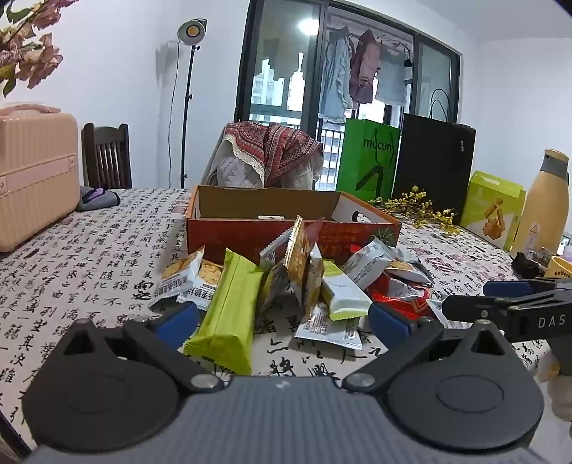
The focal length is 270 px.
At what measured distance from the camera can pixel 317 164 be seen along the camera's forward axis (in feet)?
4.732

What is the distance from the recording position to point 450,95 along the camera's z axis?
224.6 cm

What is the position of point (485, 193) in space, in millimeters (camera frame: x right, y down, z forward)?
(618, -138, 641)

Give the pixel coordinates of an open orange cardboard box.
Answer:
[284, 225]

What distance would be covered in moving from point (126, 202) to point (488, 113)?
3.341 m

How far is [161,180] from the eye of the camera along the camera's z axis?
1.873 metres

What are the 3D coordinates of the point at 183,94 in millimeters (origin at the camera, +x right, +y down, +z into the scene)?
(-711, -1015, 1601)

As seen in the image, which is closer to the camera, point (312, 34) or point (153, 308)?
point (153, 308)

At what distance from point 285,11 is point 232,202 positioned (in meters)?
2.231

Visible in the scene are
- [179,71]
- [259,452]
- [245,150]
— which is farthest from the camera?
[179,71]

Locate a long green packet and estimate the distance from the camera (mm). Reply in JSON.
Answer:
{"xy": [225, 314], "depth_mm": 211}

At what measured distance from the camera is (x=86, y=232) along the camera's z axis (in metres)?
0.401

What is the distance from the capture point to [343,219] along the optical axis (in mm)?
581

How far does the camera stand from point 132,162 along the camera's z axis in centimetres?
132.3

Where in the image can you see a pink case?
[36, 171]

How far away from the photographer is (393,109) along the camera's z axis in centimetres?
365.2

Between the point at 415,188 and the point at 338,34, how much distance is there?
2.685 m

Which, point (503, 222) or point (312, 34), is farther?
point (312, 34)

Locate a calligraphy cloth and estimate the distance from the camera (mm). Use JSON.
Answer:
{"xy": [89, 268], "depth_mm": 304}

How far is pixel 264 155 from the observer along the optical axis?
50.60 inches

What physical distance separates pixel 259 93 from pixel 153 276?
7.277 feet
